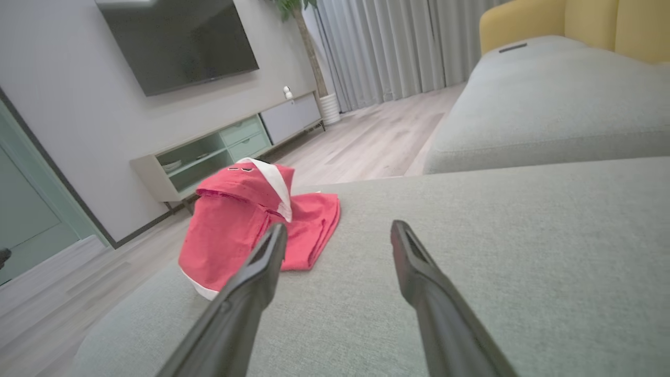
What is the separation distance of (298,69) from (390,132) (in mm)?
1911

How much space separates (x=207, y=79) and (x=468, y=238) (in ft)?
8.62

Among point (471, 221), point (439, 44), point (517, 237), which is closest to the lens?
point (517, 237)

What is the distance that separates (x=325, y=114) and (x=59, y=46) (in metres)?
2.48

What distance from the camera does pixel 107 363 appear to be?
293 millimetres

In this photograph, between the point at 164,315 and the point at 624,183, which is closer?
the point at 624,183

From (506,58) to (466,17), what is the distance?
2.16 metres

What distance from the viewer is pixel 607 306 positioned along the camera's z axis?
155 mm

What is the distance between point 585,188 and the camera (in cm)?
26.0

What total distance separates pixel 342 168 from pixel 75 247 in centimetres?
243.3

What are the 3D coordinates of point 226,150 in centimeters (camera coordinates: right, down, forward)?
(-90.6, -49.6, 214.8)

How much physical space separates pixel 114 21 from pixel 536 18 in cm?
312.7

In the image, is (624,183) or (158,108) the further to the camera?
(158,108)

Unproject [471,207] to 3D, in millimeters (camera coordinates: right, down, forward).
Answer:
(154, -3, 291)

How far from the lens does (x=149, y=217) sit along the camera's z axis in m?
1.95

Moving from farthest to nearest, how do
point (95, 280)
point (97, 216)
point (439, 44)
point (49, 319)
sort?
point (439, 44) > point (97, 216) > point (95, 280) > point (49, 319)

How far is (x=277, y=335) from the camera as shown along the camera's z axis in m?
0.23

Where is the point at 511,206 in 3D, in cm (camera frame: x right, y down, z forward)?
(18.6, -0.4, 26.9)

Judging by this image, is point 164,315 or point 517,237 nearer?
point 517,237

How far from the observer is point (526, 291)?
0.599ft

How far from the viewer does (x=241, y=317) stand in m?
0.07

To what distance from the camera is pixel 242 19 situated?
2617 millimetres

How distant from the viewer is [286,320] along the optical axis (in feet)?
0.79
